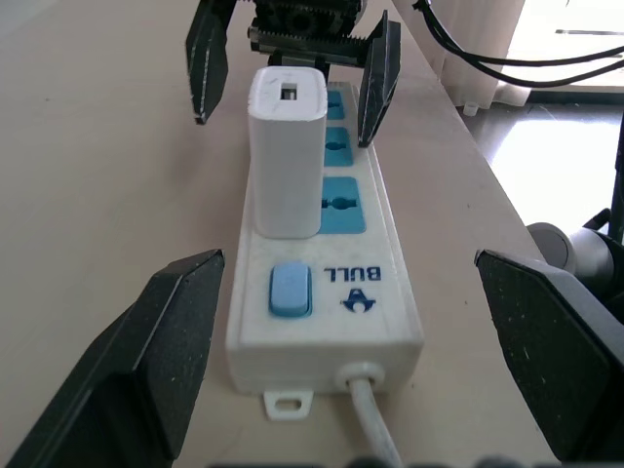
Report the depth value at the power strip at 331,293. (in m) No need to be exact. Tell me briefly.
Answer: 0.12 metres.
What's the depth to the white charger at 288,154? (in m) No need to be exact. Tell me briefly.
Answer: About 0.11 metres.
Can you see whether the spot at pixel 293,197 or the spot at pixel 315,19 is farther from the camera? Answer in a sentence.
Answer: The spot at pixel 315,19 lies farther out.
Checking: how far is the spot at pixel 366,218 from my camera right now? (in m) No need to be exact. Answer in a sentence.
Answer: Its depth is about 0.14 metres.
For this image, determine the depth of the spot at pixel 249,283. (in m) No need to be exact. Tell me briefly.
Answer: Approximately 0.12 metres.
The spot at pixel 337,292 and the spot at pixel 15,34: which one is nearer to the camera? Answer in a sentence.
Answer: The spot at pixel 337,292 is the nearer one.
